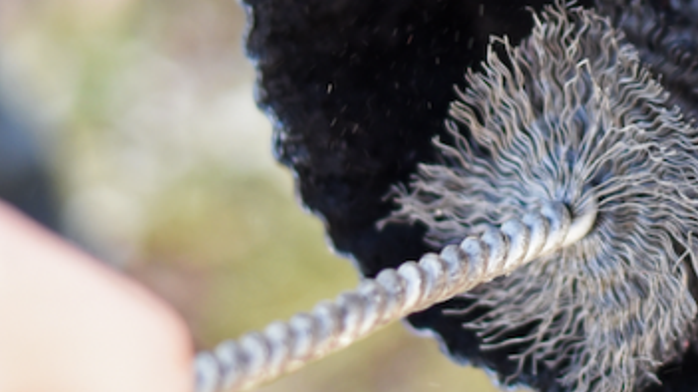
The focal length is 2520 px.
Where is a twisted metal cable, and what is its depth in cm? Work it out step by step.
Position in the image: (380, 305)
Endpoints: (193, 389), (591, 213)
Span in the image = √((591 - 193)² + (389 - 213)²) = 435 px
True span ≈ 7.5 cm
Distance from the camera = focal length × true span / span in the image = 2520 × 7.5 / 435 = 43.4 cm
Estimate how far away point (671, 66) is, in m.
0.48
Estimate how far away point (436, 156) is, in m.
0.48
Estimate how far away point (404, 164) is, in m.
0.48
